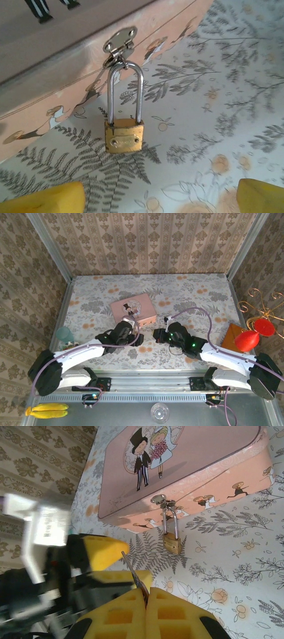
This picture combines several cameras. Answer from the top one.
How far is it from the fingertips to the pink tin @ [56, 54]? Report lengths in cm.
7.8
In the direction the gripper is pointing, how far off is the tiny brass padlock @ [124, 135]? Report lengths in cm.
5.8
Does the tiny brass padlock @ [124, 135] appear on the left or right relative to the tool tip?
left
